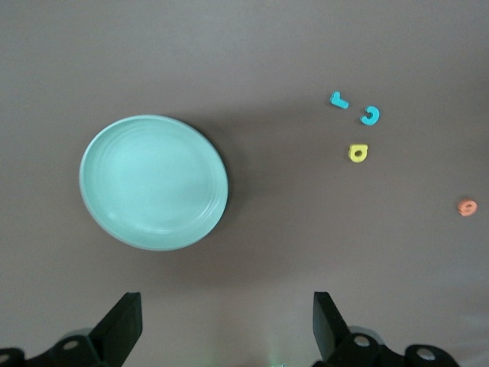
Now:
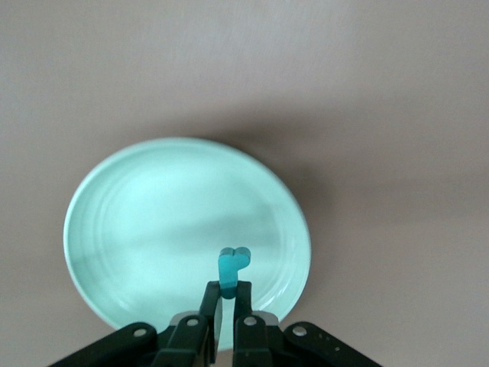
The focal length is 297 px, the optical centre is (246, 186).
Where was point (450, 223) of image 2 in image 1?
[315, 169]
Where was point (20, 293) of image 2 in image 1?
[47, 214]
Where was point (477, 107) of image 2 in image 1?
[322, 100]
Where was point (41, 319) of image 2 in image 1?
[61, 233]
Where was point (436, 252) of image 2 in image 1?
[309, 188]
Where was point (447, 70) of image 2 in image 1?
[303, 79]
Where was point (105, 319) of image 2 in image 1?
[104, 226]
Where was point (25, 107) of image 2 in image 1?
[57, 93]
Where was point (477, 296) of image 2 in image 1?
[336, 216]
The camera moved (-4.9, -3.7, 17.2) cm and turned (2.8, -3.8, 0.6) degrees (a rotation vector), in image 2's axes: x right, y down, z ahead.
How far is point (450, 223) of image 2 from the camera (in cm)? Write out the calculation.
In image 1: (315, 169)
Lens distortion: small
Without the rotation = (315, 169) rotated by (-2.8, 3.8, -0.6) degrees = (336, 183)
Disparity in x = 336 - 450 = -114 px
Pixels from centre = 336 - 246 = 90 px
Depth = (focal length * move right - pixels from centre * move ahead) / disparity = (297 * (-4.9) - 90 * 17.2) / (-114) = (-1455.3 - 1548) / (-114) = -3003.3 / (-114) = 26.3 cm
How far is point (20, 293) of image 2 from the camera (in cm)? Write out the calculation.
In image 1: (47, 214)
Lens distortion: small
Without the rotation = (47, 214) rotated by (-2.8, 3.8, -0.6) degrees = (74, 229)
Disparity in y = 229 - 293 = -64 px
Pixels from centre = 229 - 186 = 43 px
Depth = (focal length * move down - pixels from centre * move ahead) / disparity = (297 * (-3.7) - 43 * 17.2) / (-64) = (-1098.9 - 739.6) / (-64) = -1838.5 / (-64) = 28.7 cm
